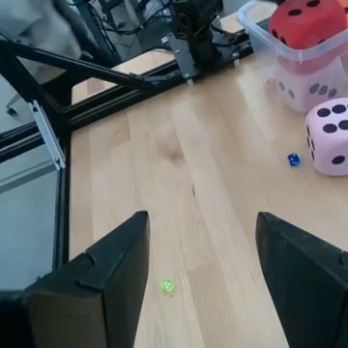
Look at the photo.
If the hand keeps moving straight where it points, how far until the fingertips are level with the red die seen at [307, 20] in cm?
35.5 centimetres.
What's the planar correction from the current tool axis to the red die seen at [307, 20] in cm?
15.9 centimetres to the right and 9.8 centimetres up.
